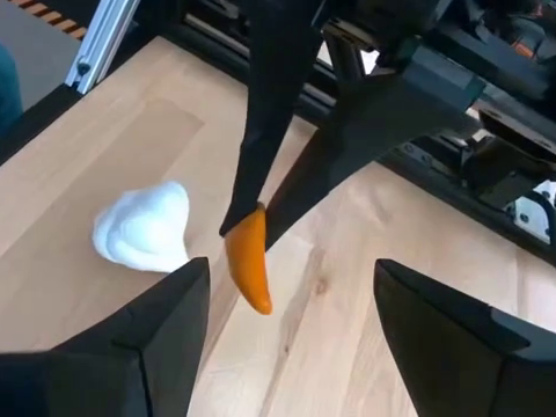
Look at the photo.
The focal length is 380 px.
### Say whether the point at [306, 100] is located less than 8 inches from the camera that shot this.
no

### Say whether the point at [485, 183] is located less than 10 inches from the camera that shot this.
no

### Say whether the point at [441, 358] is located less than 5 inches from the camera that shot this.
yes

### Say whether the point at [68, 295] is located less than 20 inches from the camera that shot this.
yes

